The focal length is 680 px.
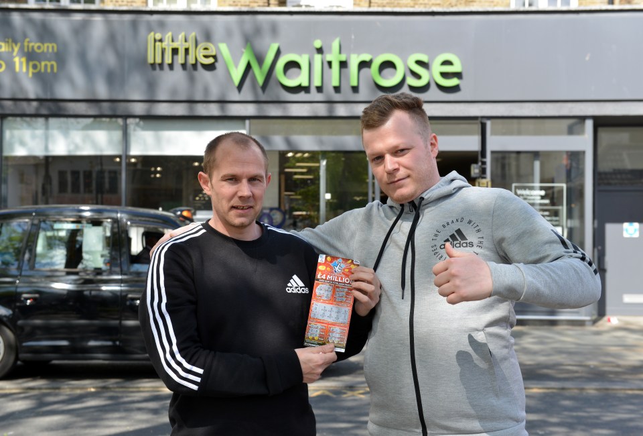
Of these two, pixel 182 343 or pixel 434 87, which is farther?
pixel 434 87

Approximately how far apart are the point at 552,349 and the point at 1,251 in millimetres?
7626

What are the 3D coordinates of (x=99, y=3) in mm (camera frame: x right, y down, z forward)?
(-4170, -4019, 12828)

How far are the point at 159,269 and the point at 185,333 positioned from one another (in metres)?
0.24

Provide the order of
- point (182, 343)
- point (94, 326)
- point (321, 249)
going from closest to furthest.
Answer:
point (182, 343) → point (321, 249) → point (94, 326)

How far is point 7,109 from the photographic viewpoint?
495 inches

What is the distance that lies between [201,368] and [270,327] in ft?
0.99

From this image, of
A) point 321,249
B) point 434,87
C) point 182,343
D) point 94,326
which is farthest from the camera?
point 434,87

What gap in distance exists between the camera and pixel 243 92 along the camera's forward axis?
41.4 feet

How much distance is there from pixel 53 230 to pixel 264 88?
218 inches

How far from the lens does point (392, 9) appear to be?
12.6 meters

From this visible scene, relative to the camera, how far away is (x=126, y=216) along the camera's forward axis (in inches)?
323

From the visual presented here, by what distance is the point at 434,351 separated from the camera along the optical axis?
2359mm

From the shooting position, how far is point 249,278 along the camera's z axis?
2451 millimetres

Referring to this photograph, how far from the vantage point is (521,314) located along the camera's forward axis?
1238 centimetres

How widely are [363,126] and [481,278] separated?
0.83 metres

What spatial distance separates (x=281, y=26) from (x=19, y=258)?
21.9ft

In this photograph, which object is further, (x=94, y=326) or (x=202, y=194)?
(x=202, y=194)

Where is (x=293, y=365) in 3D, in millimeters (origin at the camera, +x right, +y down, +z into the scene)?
(-95, 505, 2346)

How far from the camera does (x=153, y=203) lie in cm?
1273

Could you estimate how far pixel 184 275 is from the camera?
93.2 inches

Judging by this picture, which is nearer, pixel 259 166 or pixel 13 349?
pixel 259 166

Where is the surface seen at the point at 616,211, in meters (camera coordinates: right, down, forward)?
(5.80, -0.13, 13.43)
